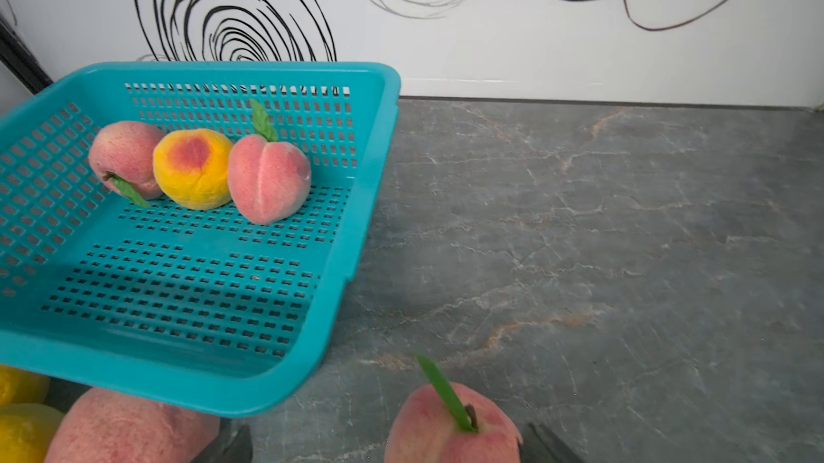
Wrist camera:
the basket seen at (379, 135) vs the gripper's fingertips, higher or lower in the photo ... higher
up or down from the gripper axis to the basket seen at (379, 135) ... up
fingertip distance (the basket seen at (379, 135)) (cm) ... 16.4
